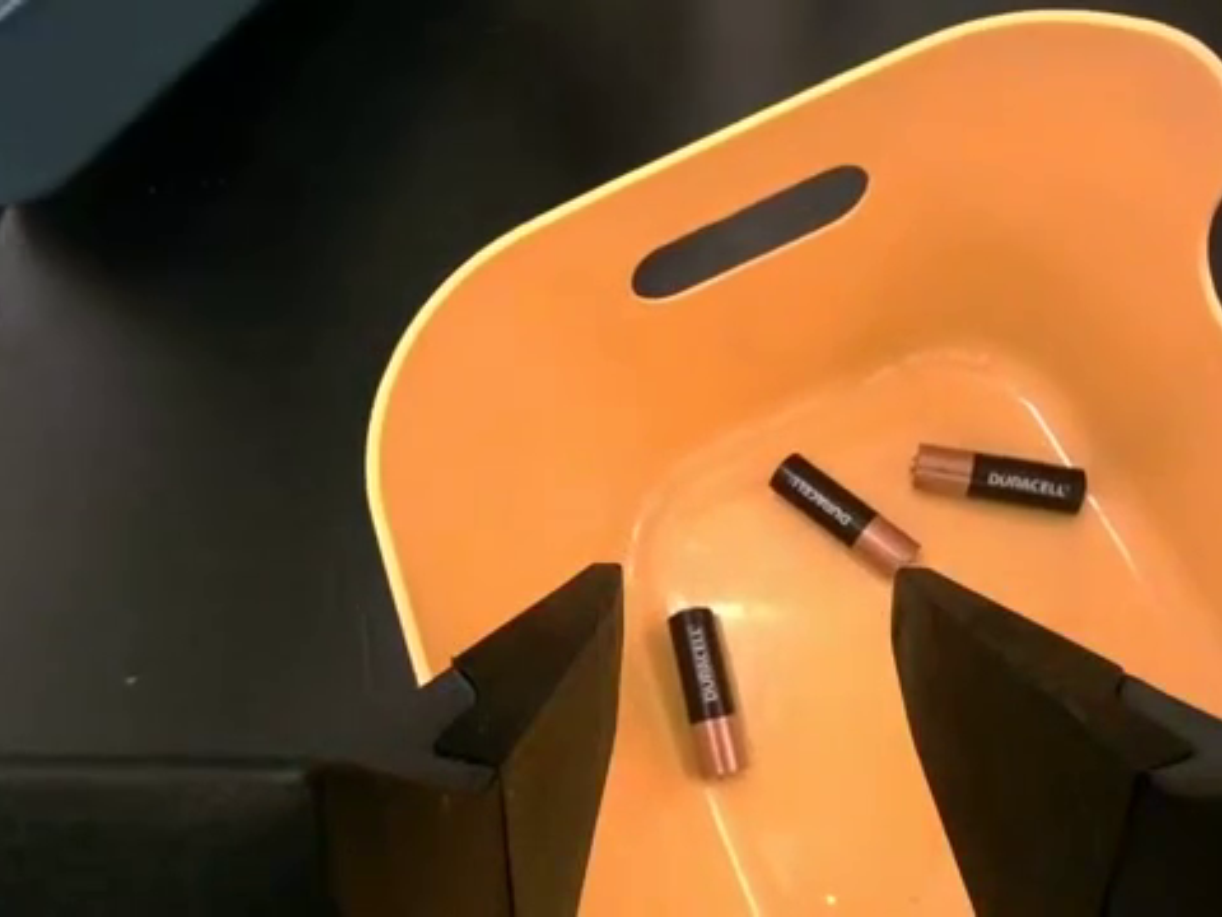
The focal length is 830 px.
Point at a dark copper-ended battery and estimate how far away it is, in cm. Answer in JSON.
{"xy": [696, 640], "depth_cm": 25.3}
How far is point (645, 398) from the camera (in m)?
0.243
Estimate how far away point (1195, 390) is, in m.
0.203
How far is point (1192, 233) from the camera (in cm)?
18.4
